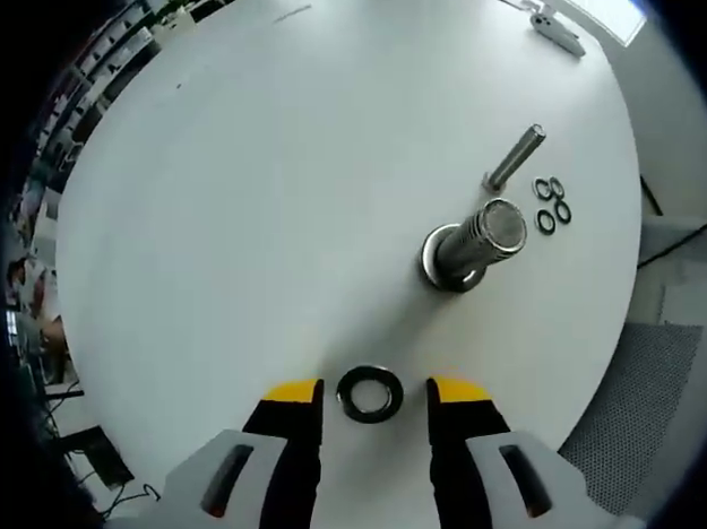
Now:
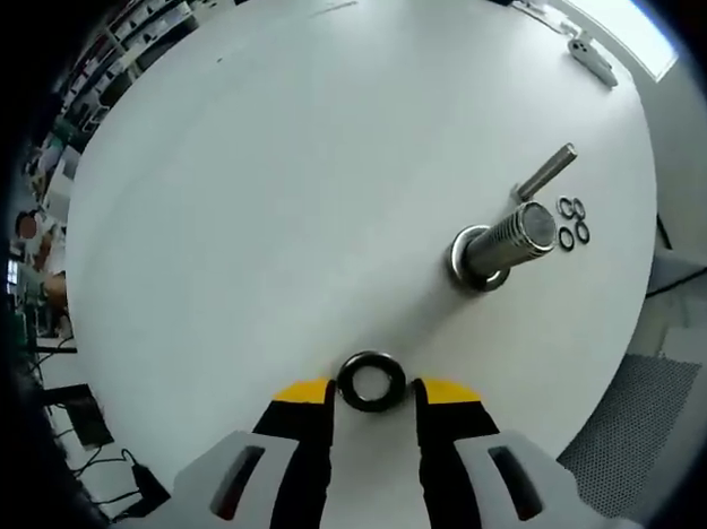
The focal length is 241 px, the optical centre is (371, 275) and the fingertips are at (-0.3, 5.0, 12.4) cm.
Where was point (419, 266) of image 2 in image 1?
[394, 272]
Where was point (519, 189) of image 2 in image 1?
[490, 178]
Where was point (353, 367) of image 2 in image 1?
[350, 382]
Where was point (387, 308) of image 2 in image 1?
[371, 318]
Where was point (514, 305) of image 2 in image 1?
[499, 298]
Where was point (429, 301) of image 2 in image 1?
[410, 307]
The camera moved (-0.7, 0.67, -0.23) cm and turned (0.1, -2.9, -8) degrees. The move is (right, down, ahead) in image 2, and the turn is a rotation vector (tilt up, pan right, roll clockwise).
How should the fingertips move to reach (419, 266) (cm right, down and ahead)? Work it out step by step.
Same point in image 1: (394, 272)
Lens distortion: small
Without the rotation = (394, 272) rotated by (-0.1, 2.9, 8) degrees = (407, 277)
Disparity in x = 407 - 419 = -12 px
Pixels from centre = 407 - 371 = 36 px
Depth = (focal length · move right - pixels from centre · move ahead) / disparity = (241 · (-0.7) - 36 · (-0.23)) / (-12) = (-168.7 - (-8.28)) / (-12) = -160.42 / (-12) = 13.4 cm
Right of the camera = (x - centre x) · depth / focal length = (419 - 371) · 13.4 / 241 = 2.7 cm
Down from the camera = (y - centre y) · depth / focal length = (266 - 275) · 13.4 / 241 = -0.5 cm
From the fingertips = (right, down, depth) - fingertips = (2.7, -0.5, 13.4) - (-0.3, 5.0, 12.4) = (3.0, -5.5, 1.0) cm
Between the fingers? no
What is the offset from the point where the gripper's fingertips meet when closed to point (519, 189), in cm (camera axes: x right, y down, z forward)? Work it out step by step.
Same point in image 1: (490, 178)
Lens distortion: too large to triangulate
Depth by eye ≈ 13.1 cm
Right of the camera ≈ 9.9 cm
Down from the camera ≈ -5.7 cm
From the fingertips = (right, down, depth) - fingertips = (9.9, -5.7, 13.1) - (-0.3, 5.0, 12.4) = (10.2, -10.7, 0.7) cm
Between the fingers? no
